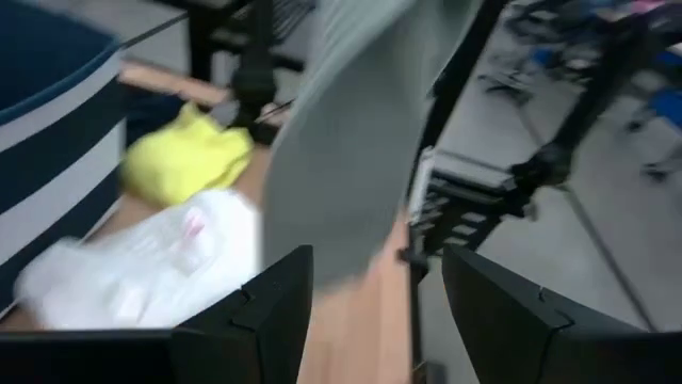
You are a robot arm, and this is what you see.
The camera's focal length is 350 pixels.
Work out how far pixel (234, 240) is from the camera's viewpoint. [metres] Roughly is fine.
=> It's about 0.46 metres away.
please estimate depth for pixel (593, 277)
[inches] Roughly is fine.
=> 87 inches, roughly.
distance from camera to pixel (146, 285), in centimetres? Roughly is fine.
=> The depth is 38 centimetres.
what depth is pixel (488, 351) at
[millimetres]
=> It's 79 millimetres away.
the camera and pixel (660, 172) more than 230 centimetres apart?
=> yes
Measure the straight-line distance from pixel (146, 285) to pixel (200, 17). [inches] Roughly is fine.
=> About 35 inches.
